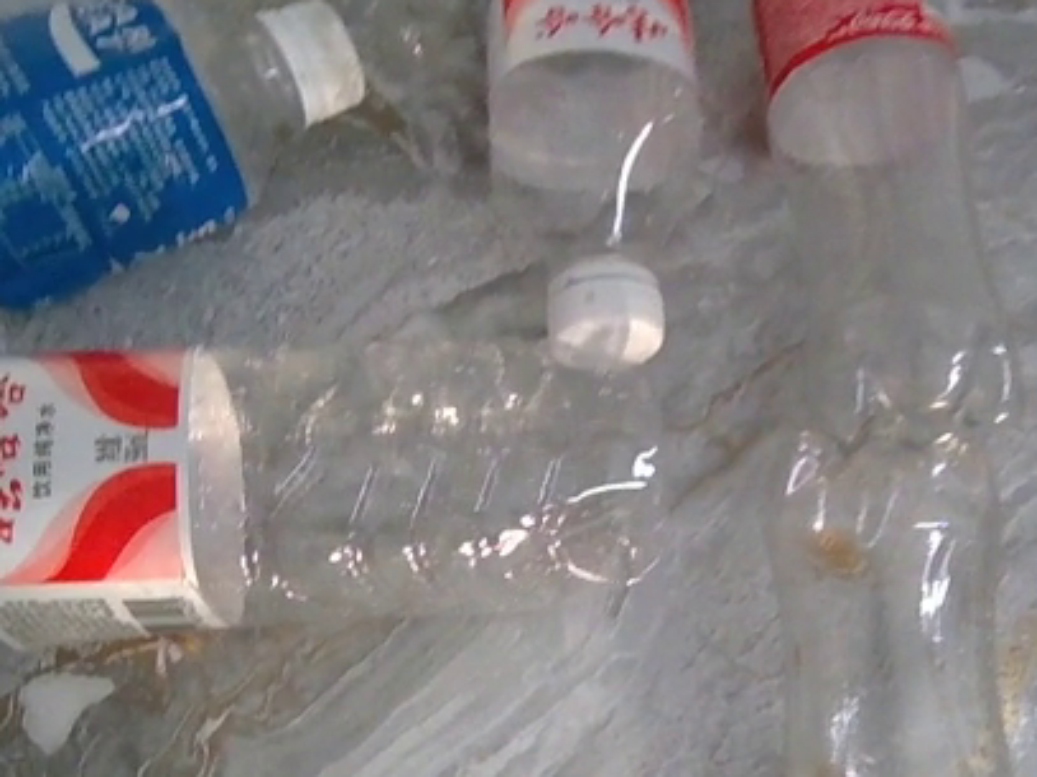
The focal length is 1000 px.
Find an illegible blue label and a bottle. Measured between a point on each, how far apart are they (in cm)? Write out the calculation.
Illegible blue label: pixel (62, 136), depth: about 23.6 cm
Bottle: pixel (108, 495), depth: about 20.7 cm
Gap in the image plane: about 9.1 cm
Depth gap = 23.6 - 20.7 = 2.9 cm
Distance = sqrt(gap in the image plane^2 + depth gap^2) = sqrt(9.1^2 + 2.9^2) = 9.6 cm
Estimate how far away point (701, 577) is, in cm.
29.2
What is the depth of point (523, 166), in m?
0.294
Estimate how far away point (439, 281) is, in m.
0.307
